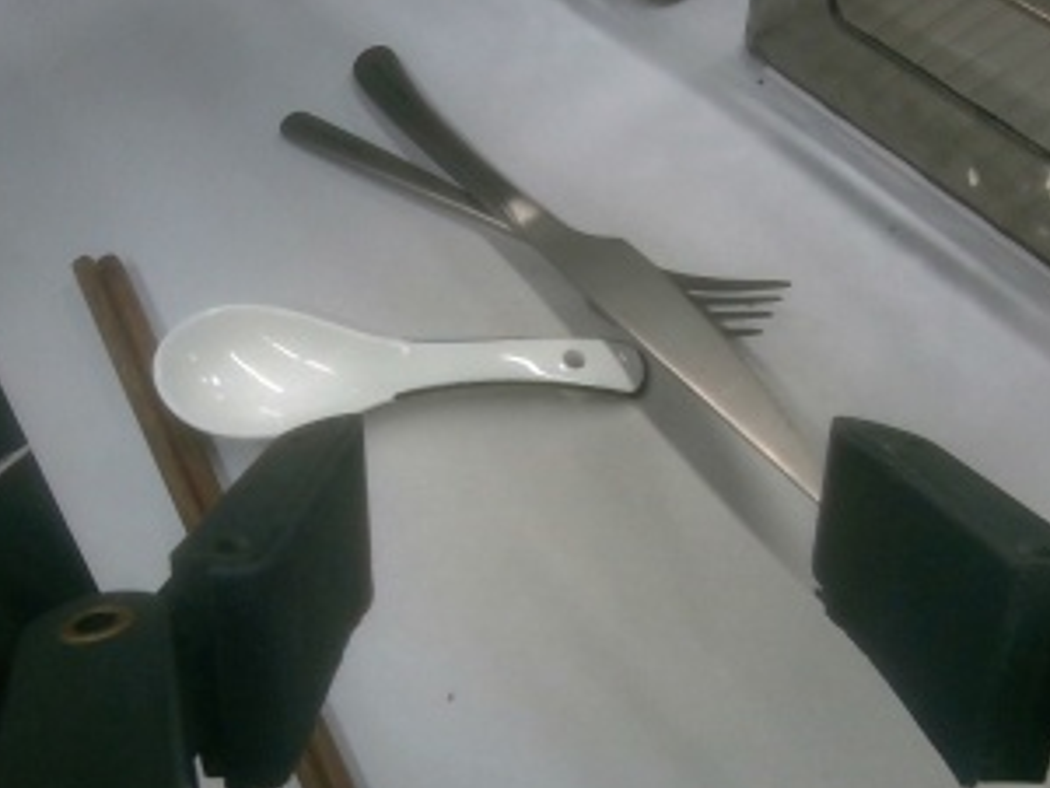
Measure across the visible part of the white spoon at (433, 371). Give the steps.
Actual size ≈ 13.4 cm
Edges: (155, 371), (642, 371)
Size in pixels = 642 - 155 = 487 px
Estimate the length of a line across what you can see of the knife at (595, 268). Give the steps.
Actual size ≈ 1.9 cm
Edges: (579, 287), (621, 240)
Size in pixels = sqrt((621 - 579)^2 + (287 - 240)^2) = 63 px
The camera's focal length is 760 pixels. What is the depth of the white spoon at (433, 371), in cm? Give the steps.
Depth = focal length * actual size / size in pixels = 760 * 13.4 / 487 = 20.9 cm
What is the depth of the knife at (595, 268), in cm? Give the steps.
Depth = focal length * actual size / size in pixels = 760 * 1.9 / 63 = 22.9 cm
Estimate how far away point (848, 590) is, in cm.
9.3
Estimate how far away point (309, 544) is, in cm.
7.8
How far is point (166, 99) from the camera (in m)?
0.29
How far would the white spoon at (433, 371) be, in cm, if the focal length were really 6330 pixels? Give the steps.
Depth = focal length * actual size / size in pixels = 6330 * 13.4 / 487 = 174.2 cm
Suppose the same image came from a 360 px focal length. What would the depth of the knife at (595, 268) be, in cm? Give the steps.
Depth = focal length * actual size / size in pixels = 360 * 1.9 / 63 = 10.9 cm
